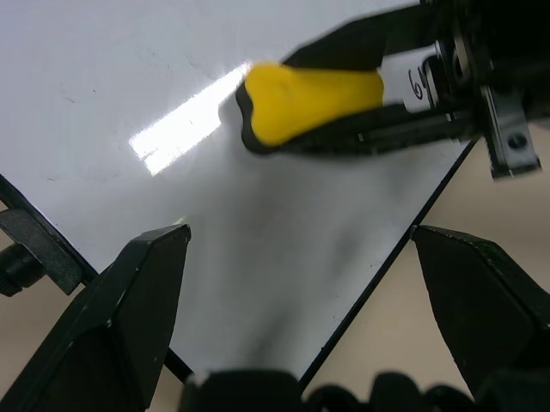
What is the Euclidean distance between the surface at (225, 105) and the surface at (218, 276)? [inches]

2.8 inches

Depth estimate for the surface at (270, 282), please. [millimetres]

141 millimetres

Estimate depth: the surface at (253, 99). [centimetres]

13.0 centimetres

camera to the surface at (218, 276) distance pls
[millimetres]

131 millimetres

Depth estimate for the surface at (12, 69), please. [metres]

0.109 metres

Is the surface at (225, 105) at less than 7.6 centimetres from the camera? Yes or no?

no

